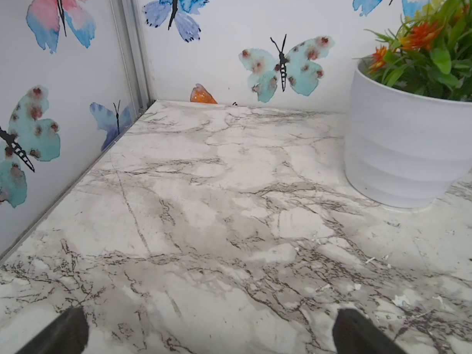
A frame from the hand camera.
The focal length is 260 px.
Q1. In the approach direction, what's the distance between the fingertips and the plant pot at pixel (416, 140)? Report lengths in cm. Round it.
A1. 14 cm

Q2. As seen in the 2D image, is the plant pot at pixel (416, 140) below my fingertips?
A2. no

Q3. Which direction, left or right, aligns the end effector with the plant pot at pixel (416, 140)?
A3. right

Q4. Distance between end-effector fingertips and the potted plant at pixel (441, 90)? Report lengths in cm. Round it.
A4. 23 cm

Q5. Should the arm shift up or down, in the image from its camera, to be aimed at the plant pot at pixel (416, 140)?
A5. up

